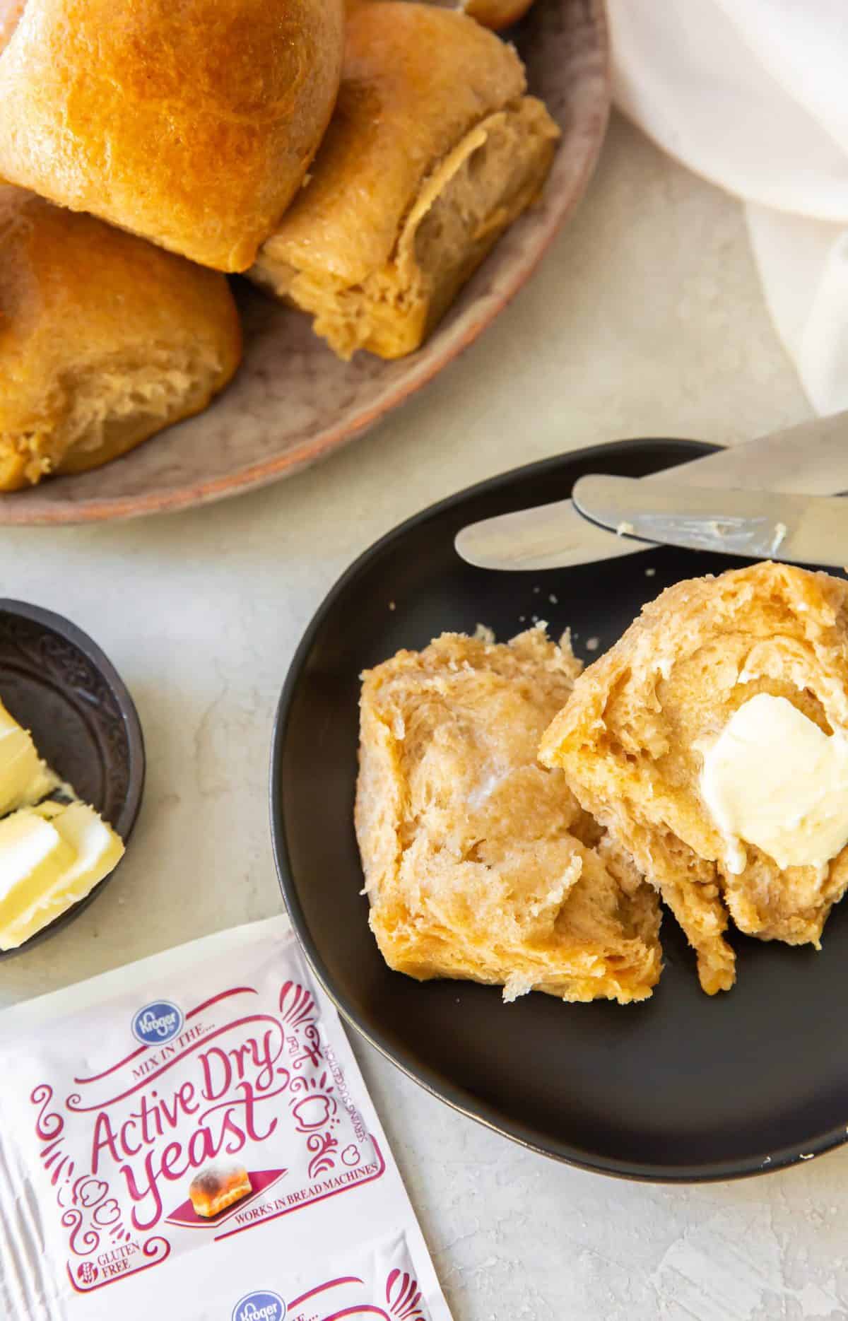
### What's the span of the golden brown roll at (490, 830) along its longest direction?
7.6 cm.

